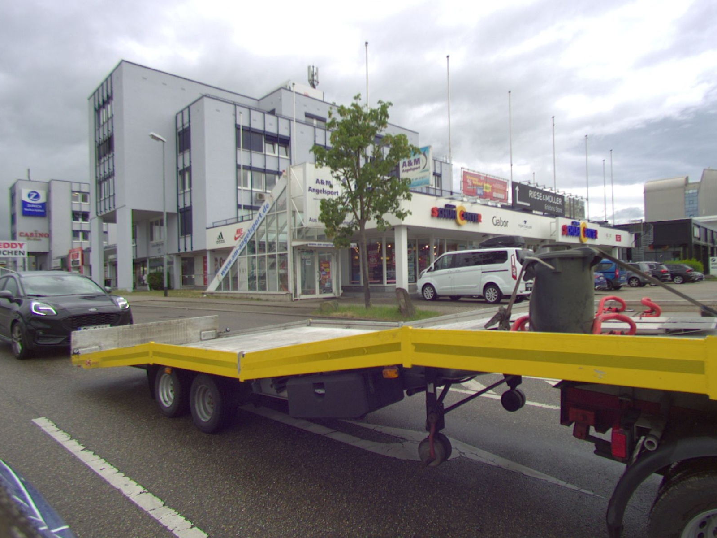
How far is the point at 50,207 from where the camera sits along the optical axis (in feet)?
238

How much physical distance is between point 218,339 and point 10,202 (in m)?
91.4

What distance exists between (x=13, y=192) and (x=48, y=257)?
12.0 meters

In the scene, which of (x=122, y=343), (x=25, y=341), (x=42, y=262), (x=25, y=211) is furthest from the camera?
(x=42, y=262)

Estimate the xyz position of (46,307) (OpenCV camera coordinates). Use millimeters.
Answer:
(-5330, 646, 7902)

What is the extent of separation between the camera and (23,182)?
7203 centimetres

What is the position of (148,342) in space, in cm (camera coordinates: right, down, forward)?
(-310, 105, 678)

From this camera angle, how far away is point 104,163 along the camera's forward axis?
3764 cm

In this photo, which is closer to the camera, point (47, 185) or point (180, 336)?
point (180, 336)

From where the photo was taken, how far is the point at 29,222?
72.3m

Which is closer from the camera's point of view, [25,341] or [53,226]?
[25,341]

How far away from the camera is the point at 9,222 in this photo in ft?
257

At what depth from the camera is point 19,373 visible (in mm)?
6890

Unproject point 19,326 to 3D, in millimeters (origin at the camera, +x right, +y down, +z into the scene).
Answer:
(-5755, 956, 7871)

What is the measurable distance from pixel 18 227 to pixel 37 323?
3188 inches

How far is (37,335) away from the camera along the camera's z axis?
304 inches

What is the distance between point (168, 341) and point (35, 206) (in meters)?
81.7

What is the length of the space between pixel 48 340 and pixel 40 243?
3130 inches

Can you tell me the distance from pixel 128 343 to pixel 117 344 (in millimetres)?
138

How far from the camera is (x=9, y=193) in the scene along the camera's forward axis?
78494 mm

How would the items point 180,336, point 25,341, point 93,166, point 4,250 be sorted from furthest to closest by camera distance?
1. point 4,250
2. point 93,166
3. point 25,341
4. point 180,336

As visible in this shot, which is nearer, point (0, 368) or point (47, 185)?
point (0, 368)

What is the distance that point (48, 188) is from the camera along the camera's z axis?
7404 centimetres
